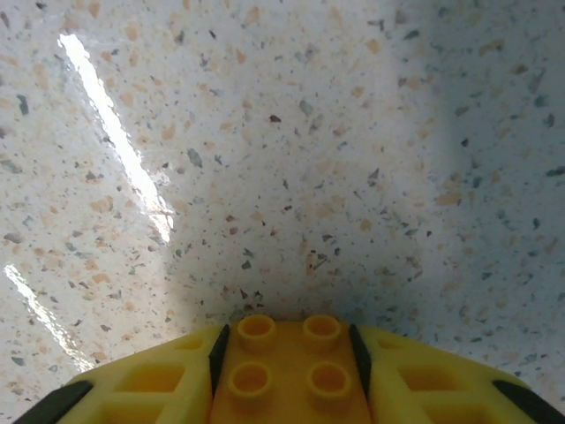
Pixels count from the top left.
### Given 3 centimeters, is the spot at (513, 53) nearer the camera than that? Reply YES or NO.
NO

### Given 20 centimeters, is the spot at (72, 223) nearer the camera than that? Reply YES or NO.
YES

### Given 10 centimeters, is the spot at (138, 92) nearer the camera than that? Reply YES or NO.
YES

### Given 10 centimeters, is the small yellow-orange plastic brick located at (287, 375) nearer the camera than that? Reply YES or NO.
YES

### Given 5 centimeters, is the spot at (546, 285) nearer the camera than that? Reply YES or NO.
NO

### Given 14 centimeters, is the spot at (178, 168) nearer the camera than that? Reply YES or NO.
YES

